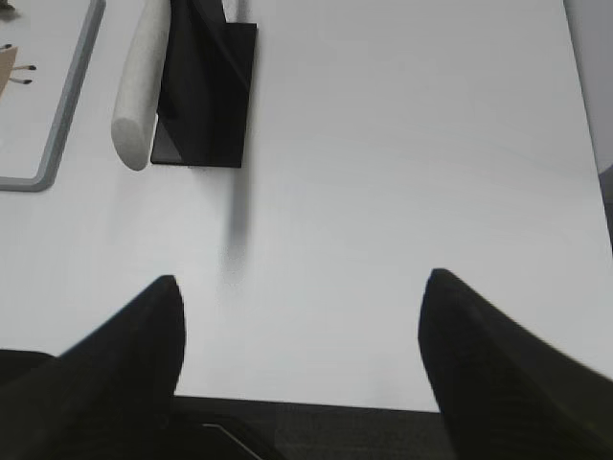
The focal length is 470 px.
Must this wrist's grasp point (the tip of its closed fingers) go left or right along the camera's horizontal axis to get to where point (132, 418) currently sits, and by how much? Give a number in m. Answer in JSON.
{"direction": "left", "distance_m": 0.031}

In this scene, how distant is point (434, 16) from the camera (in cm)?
47.0

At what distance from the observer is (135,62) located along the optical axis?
0.892 feet

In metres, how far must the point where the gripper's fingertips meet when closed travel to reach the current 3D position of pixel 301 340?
0.250

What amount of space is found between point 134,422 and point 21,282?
348 millimetres

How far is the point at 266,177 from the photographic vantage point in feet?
1.339

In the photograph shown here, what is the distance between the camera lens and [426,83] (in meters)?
0.441

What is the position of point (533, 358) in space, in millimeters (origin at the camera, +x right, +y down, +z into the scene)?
(38, 25, 79)

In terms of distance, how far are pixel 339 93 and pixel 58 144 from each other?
255 mm

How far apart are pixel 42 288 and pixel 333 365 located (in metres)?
0.237

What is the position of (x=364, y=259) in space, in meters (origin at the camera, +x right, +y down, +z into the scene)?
(0.046, 0.038, 0.382)

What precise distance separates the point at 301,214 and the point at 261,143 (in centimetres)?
7.7

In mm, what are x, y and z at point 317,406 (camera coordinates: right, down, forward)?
(7, 143, 347)

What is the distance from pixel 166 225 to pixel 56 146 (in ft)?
0.409

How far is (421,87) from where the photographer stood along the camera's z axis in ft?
1.442

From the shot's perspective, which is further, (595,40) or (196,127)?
(595,40)

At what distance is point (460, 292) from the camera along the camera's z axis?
0.104 m

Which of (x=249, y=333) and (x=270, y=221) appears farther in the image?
(x=270, y=221)

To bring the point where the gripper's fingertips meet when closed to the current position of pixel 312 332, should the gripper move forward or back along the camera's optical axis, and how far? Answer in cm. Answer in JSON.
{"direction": "forward", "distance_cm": 24.2}

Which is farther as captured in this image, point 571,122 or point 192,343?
point 571,122

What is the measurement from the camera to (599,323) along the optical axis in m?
0.364

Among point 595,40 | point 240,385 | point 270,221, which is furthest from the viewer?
point 595,40

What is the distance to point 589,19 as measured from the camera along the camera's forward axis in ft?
1.439

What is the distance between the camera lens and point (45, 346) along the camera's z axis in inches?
14.19

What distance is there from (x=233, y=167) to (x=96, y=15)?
0.220 meters

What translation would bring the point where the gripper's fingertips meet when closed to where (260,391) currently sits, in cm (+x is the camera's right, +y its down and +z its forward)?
(-3.4, 10.7, 22.7)

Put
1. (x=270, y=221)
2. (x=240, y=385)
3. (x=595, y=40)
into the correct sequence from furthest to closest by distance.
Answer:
(x=595, y=40)
(x=270, y=221)
(x=240, y=385)
